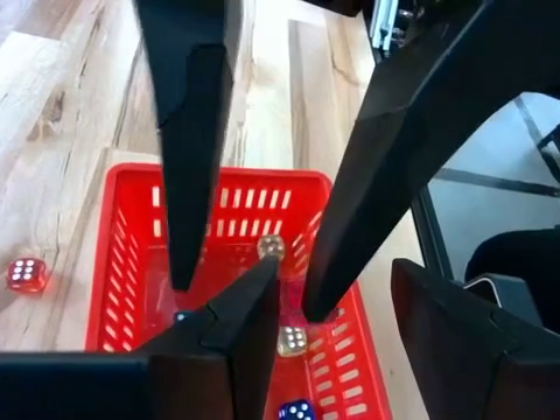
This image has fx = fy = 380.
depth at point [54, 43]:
30.4cm
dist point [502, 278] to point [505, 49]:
17.9cm
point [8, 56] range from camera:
28.5cm
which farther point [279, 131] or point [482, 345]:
point [279, 131]
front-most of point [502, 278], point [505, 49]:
point [505, 49]
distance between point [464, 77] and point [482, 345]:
4.8cm
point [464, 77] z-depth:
6.8cm
